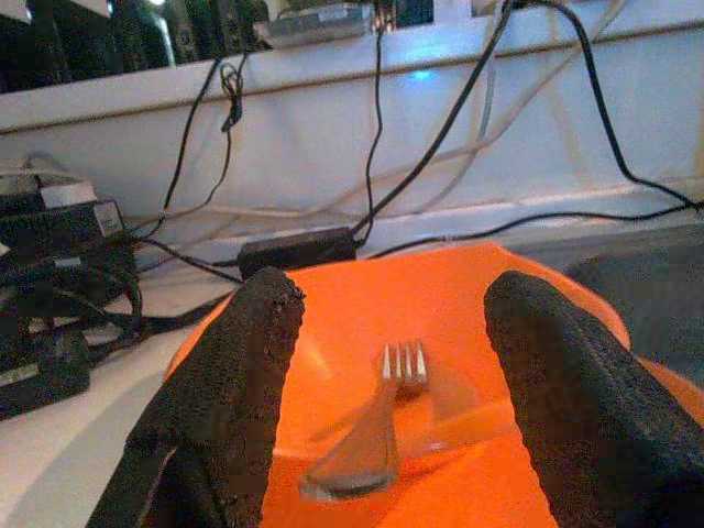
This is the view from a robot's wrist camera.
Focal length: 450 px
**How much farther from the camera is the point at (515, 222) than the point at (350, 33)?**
roughly 2.9in

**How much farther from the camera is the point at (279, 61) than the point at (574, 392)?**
roughly 16.3in

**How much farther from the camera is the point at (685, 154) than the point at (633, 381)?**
roughly 17.5in

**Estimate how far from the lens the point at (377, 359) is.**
roughly 10.6in

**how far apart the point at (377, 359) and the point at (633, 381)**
roughly 8.2in

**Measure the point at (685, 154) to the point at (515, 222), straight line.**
roughly 8.1in

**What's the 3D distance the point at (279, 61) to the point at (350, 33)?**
roughly 3.2in

